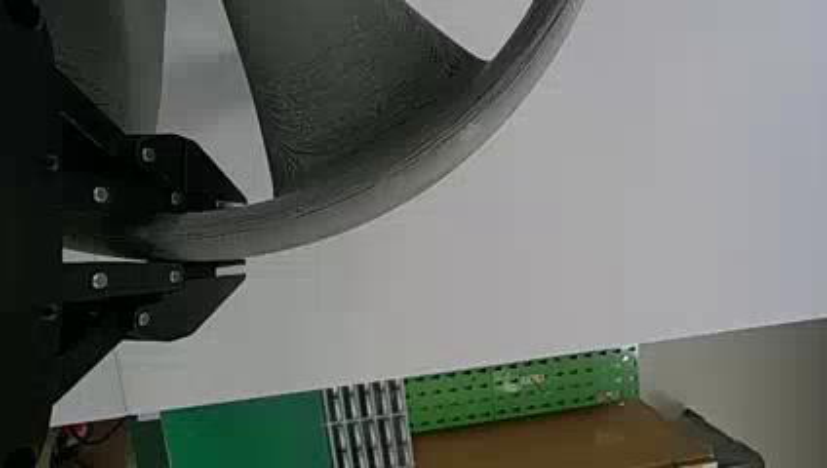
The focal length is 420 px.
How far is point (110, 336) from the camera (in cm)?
10.2
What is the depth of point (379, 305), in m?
0.378
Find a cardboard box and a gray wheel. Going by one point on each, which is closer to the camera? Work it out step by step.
Cardboard box: at (613, 435), depth ≈ 120.2 cm
Gray wheel: at (383, 102), depth ≈ 14.2 cm
Compare the depths: 14.2 < 120.2
Closer to the camera: gray wheel
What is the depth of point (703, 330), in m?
0.408
